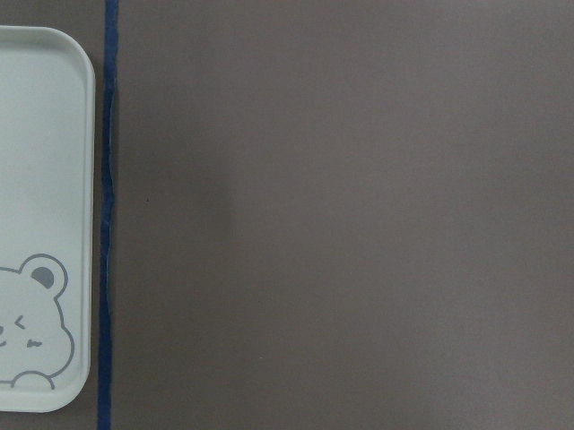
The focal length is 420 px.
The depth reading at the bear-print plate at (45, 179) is 11.7 in.
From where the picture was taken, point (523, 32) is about 12.0 in away.
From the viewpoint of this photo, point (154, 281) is 12.1 in away.
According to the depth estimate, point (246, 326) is 12.2 in from the camera.
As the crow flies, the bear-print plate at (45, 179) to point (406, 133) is 10.3 in.
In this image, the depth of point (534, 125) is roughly 12.1 in.
